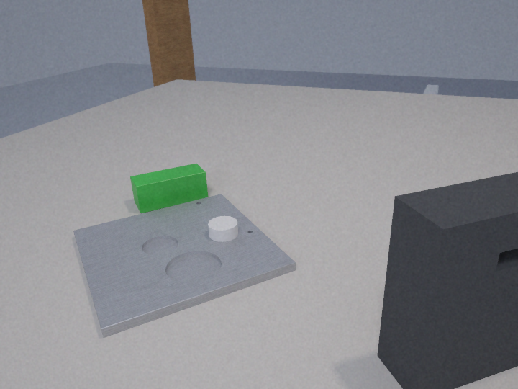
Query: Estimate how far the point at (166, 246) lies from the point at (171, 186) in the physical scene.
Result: roughly 9.7 cm
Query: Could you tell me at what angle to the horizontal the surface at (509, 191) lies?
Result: roughly 0 deg
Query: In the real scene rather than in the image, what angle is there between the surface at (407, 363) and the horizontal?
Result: roughly 90 deg
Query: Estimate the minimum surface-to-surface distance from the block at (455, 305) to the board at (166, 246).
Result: roughly 10.8 cm
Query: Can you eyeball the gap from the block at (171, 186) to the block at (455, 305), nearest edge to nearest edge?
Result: roughly 28.2 cm
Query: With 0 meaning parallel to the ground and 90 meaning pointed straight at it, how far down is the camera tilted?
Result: roughly 25 deg
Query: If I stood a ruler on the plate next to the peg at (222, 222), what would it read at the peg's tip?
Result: roughly 1.2 cm
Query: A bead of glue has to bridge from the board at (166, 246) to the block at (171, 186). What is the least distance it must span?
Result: roughly 1.4 cm
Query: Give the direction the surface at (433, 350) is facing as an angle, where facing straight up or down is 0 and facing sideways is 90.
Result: roughly 90 deg
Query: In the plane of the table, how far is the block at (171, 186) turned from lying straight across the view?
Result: roughly 26 deg
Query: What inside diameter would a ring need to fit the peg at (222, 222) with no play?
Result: roughly 2.8 cm
